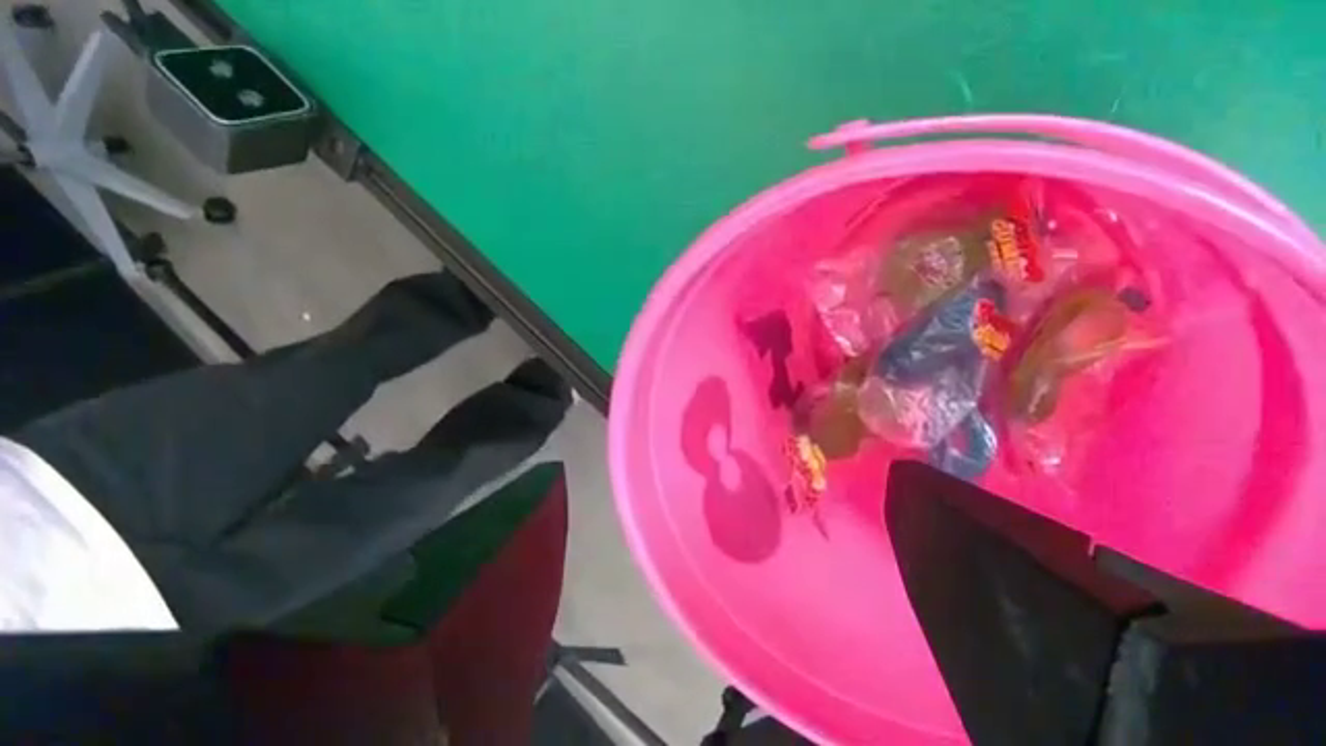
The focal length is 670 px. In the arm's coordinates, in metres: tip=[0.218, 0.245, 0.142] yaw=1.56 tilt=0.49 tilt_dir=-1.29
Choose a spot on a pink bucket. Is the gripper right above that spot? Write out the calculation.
Pink bucket: at (705, 517)
Where the gripper would land: (907, 241)
Offset right in the picture ≈ -0.027 m
Offset up in the picture ≈ -0.054 m
Picture right, in the arm's axes = (cos(yaw), sin(yaw)) = (cos(1.56), sin(1.56)) = (0.011, 1.000)
Picture up, in the arm's axes = (-sin(yaw), cos(yaw)) = (-1.000, 0.011)
Move = offset right * picture right + offset up * picture up = -0.027 * (0.011, 1.000) + (-0.054) * (-1.000, 0.011) = (0.054, -0.028) m
Target = tip + move = (0.218, 0.245) + (0.054, -0.028) = (0.272, 0.217) m
Length of the move = sqrt(0.054^2 + (-0.028)^2) = 0.061 m
Lined up (within 0.02 m)? 0.061 >= 0.02, so no
